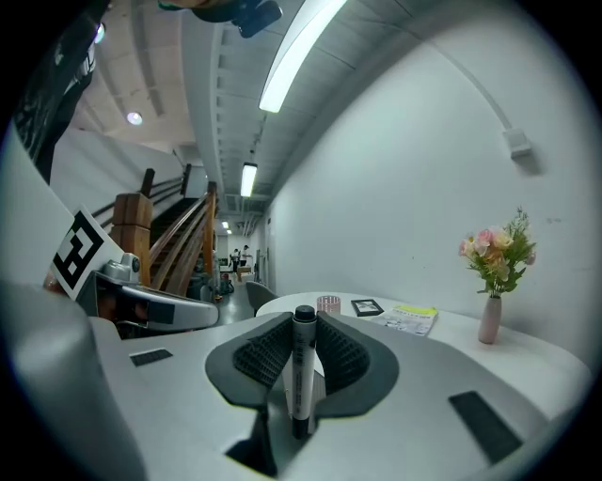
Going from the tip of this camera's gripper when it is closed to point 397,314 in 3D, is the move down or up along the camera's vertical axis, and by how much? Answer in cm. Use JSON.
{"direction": "down", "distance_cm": 22.6}

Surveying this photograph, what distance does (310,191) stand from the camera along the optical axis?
1.553 m

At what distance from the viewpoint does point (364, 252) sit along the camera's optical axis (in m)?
0.858

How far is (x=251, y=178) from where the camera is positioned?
93.50 inches

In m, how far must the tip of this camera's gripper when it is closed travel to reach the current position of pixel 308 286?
1.563

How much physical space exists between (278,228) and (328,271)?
189.4 cm

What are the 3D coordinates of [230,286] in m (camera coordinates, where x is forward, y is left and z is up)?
(4.076, 2.267, -1.362)

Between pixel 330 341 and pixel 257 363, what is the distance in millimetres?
47

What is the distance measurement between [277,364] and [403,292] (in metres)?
0.758

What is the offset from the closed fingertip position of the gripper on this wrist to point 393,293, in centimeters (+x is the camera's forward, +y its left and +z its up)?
(55.2, -48.3, -21.7)

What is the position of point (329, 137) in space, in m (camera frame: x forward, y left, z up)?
(1.186, -0.252, 1.017)

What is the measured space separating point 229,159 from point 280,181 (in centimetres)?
111.2

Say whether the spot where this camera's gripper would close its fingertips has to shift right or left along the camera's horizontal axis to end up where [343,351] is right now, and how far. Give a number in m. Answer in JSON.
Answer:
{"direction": "right", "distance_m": 0.030}

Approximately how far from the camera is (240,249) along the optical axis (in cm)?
476.0

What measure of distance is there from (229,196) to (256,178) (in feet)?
4.397

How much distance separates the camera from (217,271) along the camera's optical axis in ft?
10.574

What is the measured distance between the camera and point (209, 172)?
7.367 feet

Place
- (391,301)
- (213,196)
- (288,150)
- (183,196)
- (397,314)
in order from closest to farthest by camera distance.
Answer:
(397,314), (391,301), (288,150), (213,196), (183,196)

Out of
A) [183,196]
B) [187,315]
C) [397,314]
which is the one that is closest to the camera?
[187,315]

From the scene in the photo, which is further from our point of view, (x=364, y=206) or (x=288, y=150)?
(x=288, y=150)

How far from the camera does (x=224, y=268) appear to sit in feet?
14.747

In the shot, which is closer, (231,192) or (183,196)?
(231,192)

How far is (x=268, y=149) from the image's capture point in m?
2.118

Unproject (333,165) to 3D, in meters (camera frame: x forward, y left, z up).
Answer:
(1.153, -0.263, 0.677)

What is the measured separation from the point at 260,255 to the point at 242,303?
191.1 cm

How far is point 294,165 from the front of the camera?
206.0 cm

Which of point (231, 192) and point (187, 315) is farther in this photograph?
point (231, 192)
